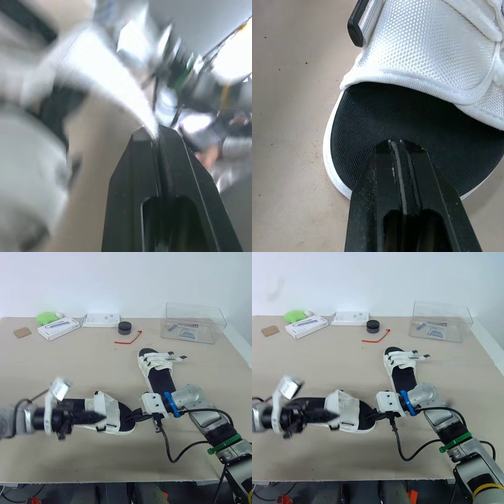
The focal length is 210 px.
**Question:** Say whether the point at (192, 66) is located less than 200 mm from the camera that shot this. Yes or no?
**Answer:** No

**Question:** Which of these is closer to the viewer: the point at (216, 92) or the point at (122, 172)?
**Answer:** The point at (122, 172)

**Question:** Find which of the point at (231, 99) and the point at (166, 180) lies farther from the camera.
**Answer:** The point at (231, 99)

